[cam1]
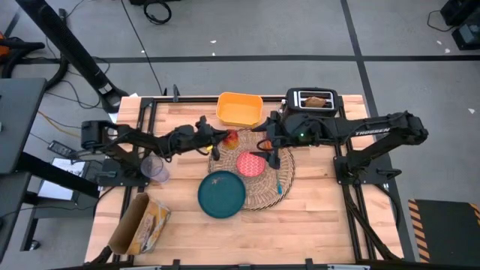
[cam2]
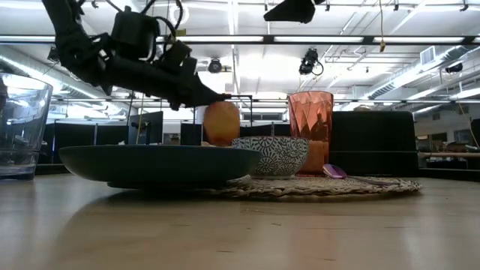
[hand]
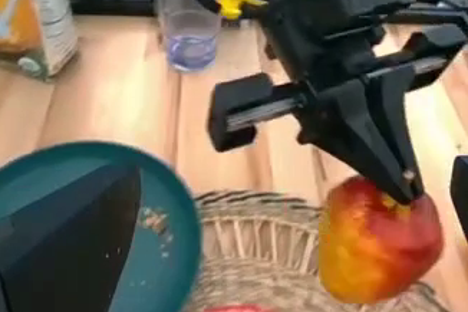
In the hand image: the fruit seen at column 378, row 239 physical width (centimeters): 7.1
